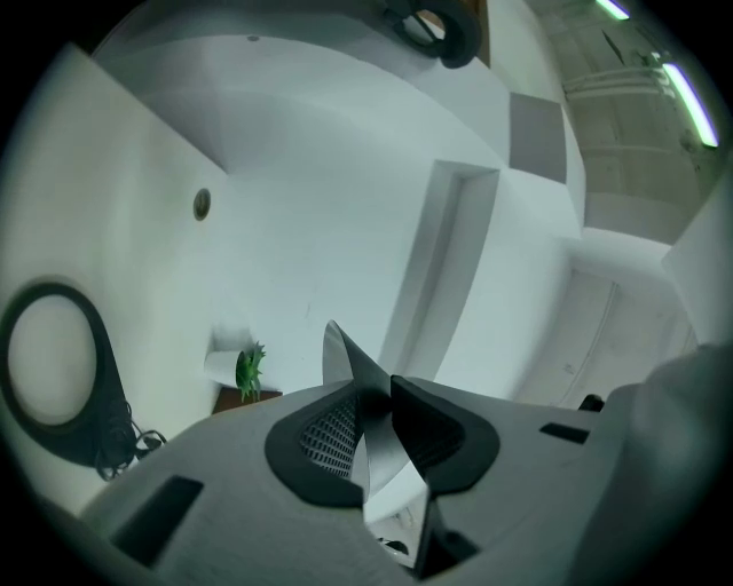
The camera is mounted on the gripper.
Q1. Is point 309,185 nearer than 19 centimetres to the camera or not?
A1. no

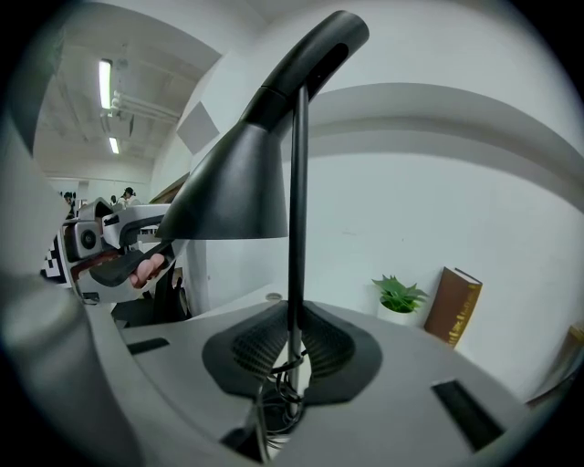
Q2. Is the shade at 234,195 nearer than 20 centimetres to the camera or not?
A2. yes

